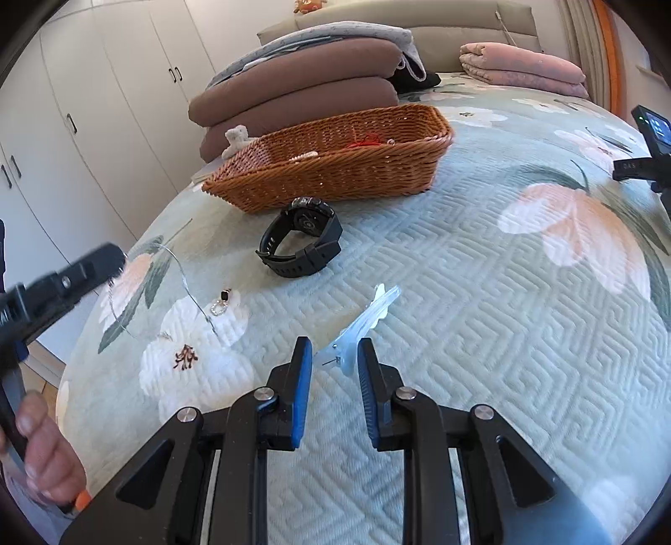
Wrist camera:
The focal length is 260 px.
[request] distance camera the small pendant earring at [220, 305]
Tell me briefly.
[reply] About 8.6 inches from the camera.
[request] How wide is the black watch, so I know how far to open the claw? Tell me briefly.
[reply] My estimate is 2.7 inches.
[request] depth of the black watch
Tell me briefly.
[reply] It's 8.4 inches away.
